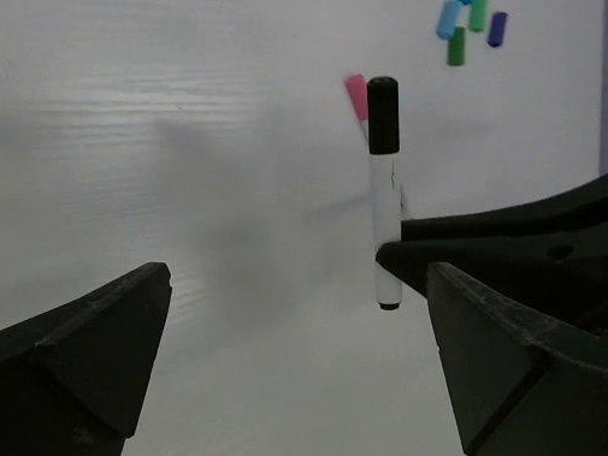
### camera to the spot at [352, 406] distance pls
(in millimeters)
354 mm

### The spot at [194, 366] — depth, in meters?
0.266 m

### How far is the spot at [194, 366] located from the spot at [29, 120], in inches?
5.9 in

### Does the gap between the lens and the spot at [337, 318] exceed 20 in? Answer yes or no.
No

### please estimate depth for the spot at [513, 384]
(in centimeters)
8.7 cm

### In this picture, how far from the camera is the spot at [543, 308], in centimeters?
17.7 cm

